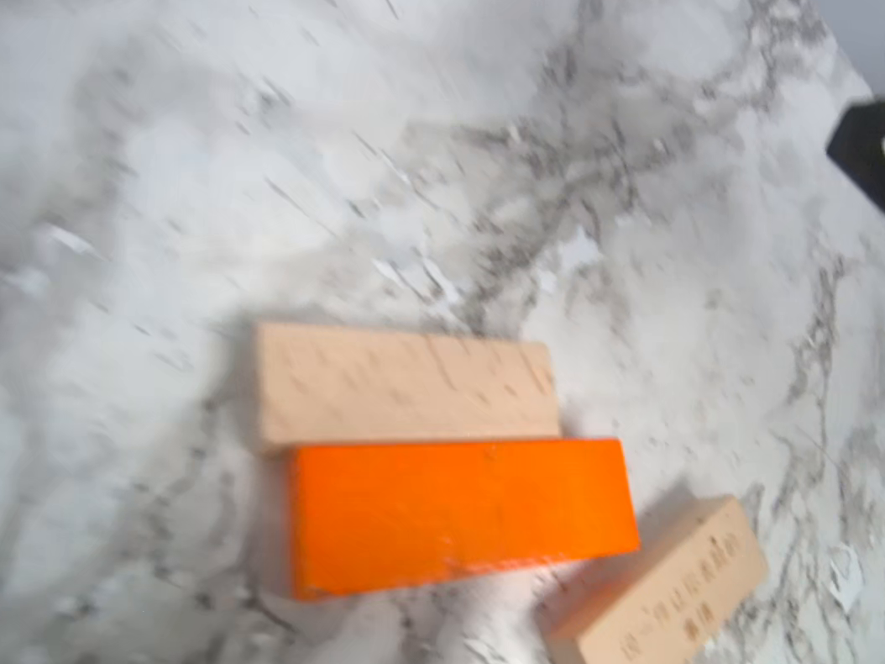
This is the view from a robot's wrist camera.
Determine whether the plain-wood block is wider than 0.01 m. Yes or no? yes
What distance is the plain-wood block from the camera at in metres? about 0.135 m
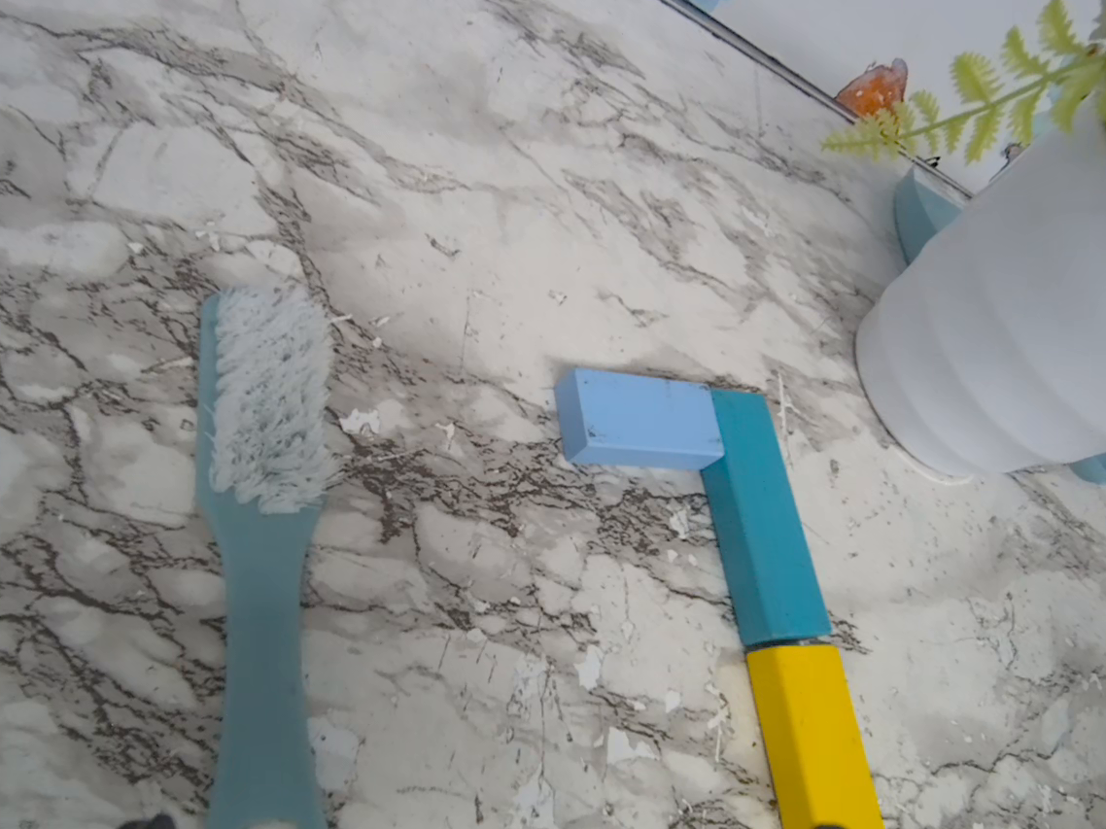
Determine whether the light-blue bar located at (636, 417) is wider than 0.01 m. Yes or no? yes
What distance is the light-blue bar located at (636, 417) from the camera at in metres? about 0.232 m
